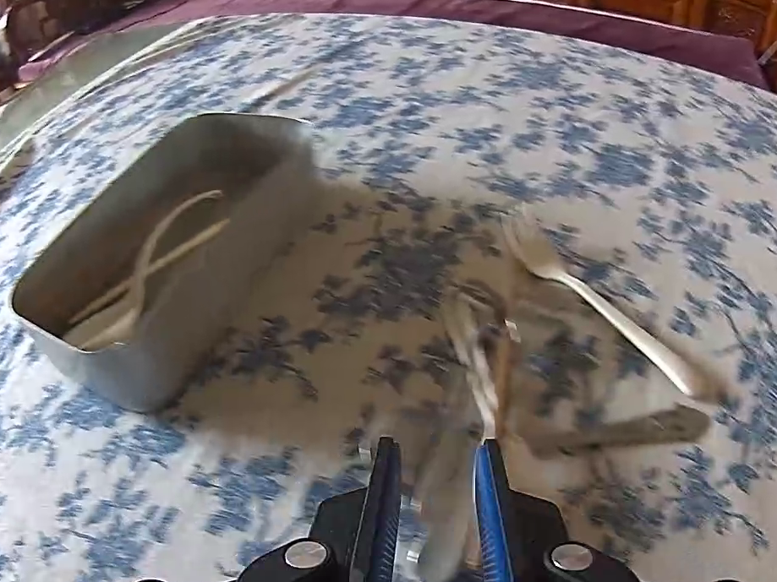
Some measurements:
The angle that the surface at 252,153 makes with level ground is 81°.
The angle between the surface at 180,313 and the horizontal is 89°.
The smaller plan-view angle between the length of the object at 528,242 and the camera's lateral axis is 59°.
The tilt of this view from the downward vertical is 43°.
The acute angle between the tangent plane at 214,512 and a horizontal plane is 0°.
